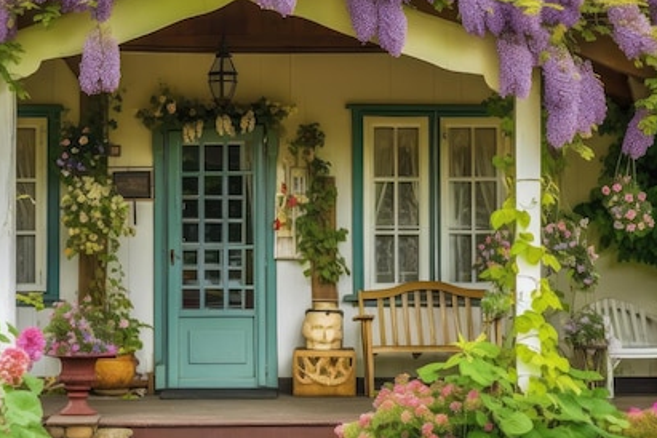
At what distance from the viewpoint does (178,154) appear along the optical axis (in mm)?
9207

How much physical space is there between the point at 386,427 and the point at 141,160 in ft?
10.3

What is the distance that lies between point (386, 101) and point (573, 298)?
6.74ft

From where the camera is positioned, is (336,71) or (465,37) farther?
(336,71)

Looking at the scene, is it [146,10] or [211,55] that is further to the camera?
[211,55]

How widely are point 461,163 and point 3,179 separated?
3.85 metres

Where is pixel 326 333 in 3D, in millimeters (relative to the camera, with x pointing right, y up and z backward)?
(-12, -830, -9031)

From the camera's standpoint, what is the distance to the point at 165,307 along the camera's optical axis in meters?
9.15

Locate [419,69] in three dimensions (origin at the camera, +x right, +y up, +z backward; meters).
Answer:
(0.70, 1.14, -9.55)

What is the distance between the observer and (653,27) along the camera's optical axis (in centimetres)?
739

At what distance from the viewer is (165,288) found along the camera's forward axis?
9169 millimetres

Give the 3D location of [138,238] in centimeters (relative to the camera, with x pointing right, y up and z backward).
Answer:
(-142, -15, -923)

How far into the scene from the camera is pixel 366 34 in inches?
279

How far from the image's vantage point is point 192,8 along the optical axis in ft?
24.0

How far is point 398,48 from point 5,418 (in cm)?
405

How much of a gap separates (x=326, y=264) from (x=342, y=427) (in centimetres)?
208

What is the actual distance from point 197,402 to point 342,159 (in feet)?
7.06

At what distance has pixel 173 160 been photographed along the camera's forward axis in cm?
920

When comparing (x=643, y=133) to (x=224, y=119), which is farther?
(x=224, y=119)

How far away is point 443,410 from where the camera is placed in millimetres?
7261

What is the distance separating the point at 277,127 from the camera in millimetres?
9238
